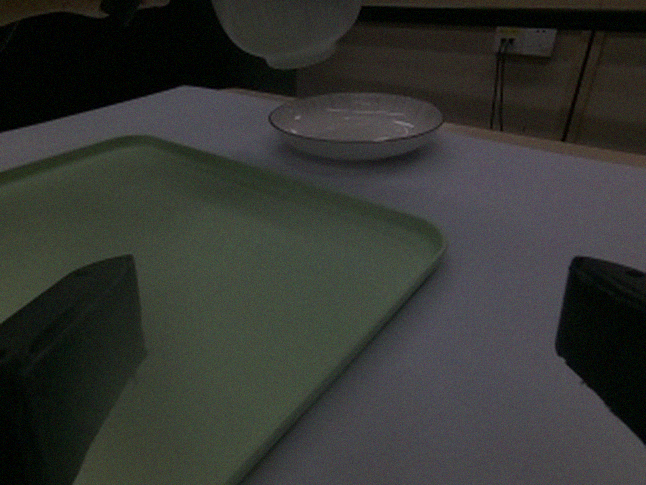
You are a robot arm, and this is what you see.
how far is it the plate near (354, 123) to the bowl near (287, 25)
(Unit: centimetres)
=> 21.3 centimeters.
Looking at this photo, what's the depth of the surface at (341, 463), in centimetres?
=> 17.1 centimeters.
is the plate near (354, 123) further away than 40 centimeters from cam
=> Yes.
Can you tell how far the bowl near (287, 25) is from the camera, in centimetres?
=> 30.6 centimeters.
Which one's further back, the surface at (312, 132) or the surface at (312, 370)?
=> The surface at (312, 132).
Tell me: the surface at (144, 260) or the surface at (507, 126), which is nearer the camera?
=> The surface at (144, 260).
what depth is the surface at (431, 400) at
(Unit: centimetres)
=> 19.4 centimeters.
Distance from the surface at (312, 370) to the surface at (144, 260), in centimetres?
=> 14.6 centimeters.
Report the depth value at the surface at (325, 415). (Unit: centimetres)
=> 18.9 centimeters.
